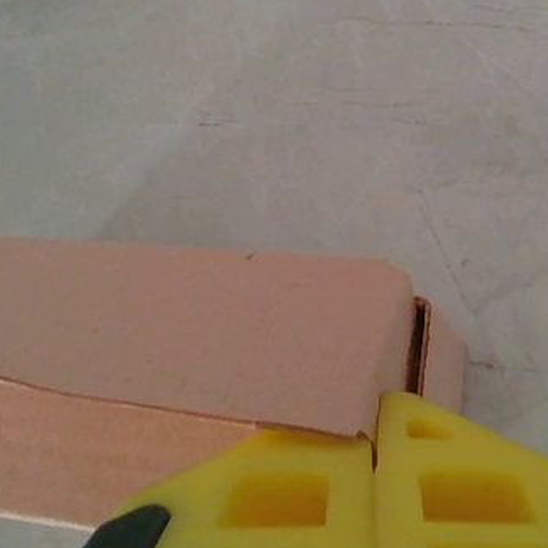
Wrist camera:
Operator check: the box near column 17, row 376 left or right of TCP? left
